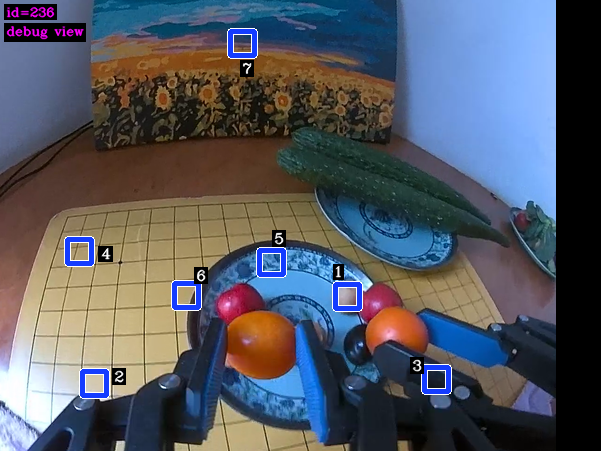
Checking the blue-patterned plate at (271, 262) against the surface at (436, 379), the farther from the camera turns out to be the blue-patterned plate at (271, 262).
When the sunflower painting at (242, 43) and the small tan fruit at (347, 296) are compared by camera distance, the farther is the sunflower painting.
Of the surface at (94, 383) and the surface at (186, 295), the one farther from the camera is the surface at (186, 295).
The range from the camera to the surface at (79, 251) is 21 cm.
